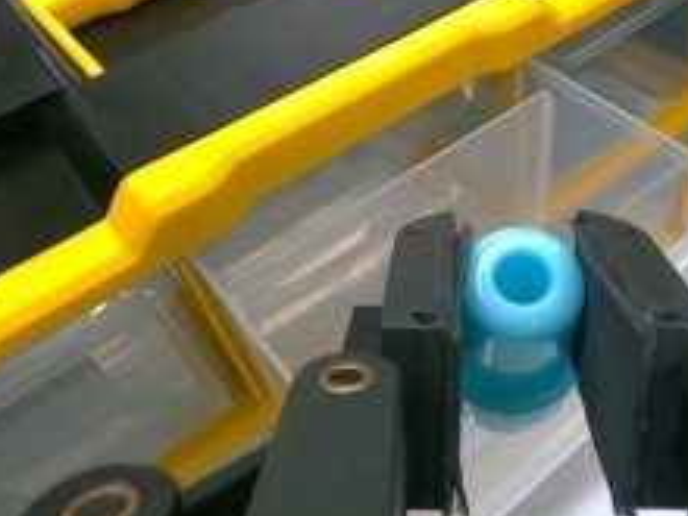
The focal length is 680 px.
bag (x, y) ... Bag not found
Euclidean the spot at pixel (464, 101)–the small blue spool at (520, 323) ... 14.3 cm
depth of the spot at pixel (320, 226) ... 18.3 cm
